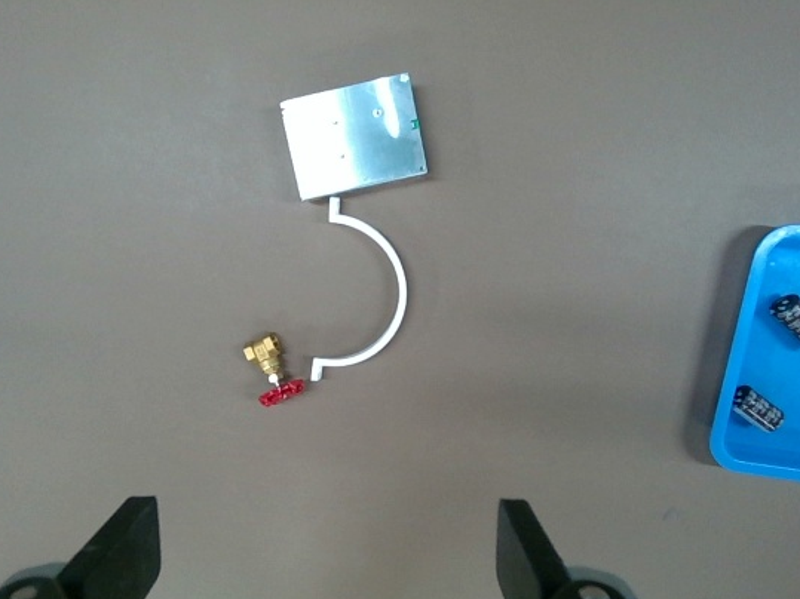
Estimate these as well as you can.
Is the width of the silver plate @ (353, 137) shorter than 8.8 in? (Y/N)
Y.

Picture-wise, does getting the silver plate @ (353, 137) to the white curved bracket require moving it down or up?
down

